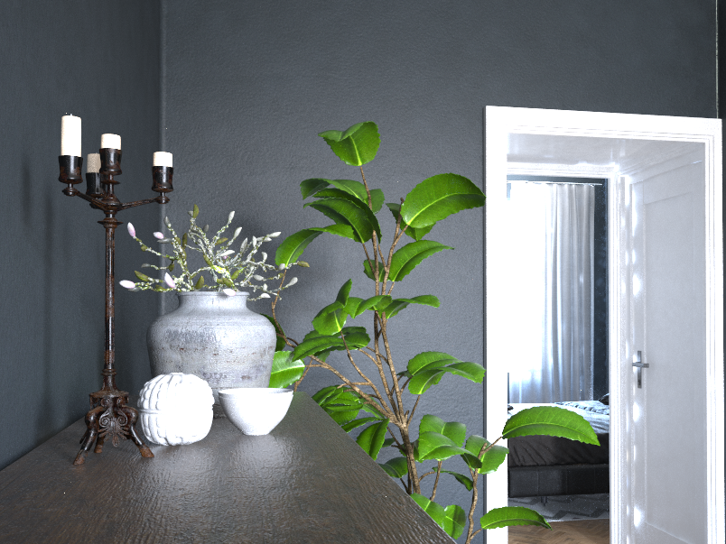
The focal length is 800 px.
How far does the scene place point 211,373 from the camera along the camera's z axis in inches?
57.1

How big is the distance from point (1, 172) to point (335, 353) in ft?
7.78

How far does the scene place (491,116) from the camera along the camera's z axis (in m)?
3.48

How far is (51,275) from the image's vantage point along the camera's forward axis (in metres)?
1.34

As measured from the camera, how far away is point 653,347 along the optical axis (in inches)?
168

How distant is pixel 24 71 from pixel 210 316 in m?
0.51

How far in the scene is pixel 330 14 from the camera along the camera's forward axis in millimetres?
3433

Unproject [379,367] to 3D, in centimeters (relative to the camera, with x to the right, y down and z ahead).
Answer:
(5, 28, 234)

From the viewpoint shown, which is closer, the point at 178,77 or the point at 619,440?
the point at 178,77

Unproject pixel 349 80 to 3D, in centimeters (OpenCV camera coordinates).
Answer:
(-6, -81, 343)

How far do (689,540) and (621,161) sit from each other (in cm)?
205

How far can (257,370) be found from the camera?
150cm

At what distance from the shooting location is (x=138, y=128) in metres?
2.57

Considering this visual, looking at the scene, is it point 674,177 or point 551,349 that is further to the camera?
point 551,349

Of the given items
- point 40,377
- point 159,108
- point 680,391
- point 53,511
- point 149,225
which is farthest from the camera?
point 680,391

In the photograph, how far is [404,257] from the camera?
2.31 meters

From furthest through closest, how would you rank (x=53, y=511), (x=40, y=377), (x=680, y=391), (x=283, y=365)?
(x=680, y=391)
(x=283, y=365)
(x=40, y=377)
(x=53, y=511)

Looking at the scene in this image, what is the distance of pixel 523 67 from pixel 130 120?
1885 millimetres

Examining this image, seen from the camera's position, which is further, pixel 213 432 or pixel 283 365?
pixel 283 365

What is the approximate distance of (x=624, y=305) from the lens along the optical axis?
4535 millimetres

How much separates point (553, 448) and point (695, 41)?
2848 millimetres

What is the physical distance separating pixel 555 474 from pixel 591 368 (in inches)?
130

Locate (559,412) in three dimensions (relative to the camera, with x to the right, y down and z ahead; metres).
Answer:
(0.54, 0.39, 2.19)
